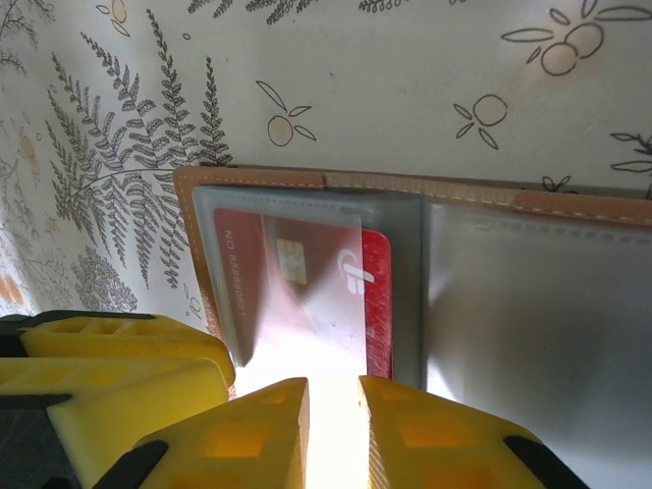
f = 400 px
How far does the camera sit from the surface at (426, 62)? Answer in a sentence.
Relative to the camera, the surface at (426, 62) sits at a depth of 7.6 cm.
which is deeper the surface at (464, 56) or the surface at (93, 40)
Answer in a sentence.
Between the surface at (464, 56) and the surface at (93, 40), the object deeper in the scene is the surface at (93, 40).
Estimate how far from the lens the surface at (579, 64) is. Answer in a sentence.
In this image, the depth of the surface at (579, 64) is roughly 6.2 cm.
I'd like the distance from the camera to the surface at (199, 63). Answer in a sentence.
The surface at (199, 63) lies at roughly 11.2 cm from the camera.
